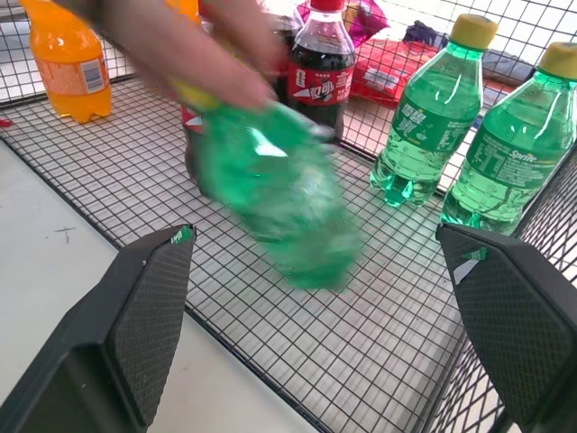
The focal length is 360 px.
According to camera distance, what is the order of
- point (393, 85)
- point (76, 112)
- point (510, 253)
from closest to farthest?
point (510, 253)
point (76, 112)
point (393, 85)

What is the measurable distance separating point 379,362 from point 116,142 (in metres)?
0.33

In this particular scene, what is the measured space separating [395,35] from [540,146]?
42.7 centimetres

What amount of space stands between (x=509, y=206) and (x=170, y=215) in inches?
11.01

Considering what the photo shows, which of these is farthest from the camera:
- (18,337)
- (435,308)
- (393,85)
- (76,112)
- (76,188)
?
(393,85)

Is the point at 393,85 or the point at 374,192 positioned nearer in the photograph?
the point at 374,192

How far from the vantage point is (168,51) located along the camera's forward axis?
0.13 m

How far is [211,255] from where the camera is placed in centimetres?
27.7

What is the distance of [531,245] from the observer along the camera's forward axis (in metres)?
0.07

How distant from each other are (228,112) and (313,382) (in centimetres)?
16.3

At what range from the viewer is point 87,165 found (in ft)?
1.13

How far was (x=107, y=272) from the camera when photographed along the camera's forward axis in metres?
0.07

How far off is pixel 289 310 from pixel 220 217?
0.354 ft

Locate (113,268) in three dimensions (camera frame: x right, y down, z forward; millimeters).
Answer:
(-34, 10, 69)

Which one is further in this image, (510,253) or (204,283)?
(204,283)

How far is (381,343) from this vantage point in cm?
23.9

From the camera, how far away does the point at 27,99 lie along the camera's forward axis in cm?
42.2

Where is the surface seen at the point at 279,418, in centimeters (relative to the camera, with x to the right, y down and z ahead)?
(-0.3, 11.3, 19.6)

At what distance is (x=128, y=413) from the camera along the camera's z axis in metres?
0.06

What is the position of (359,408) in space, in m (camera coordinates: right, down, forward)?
(0.043, 0.113, 0.205)

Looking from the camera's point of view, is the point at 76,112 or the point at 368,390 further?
the point at 76,112

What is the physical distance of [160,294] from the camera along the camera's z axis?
0.247 feet

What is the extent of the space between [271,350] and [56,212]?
0.21 meters
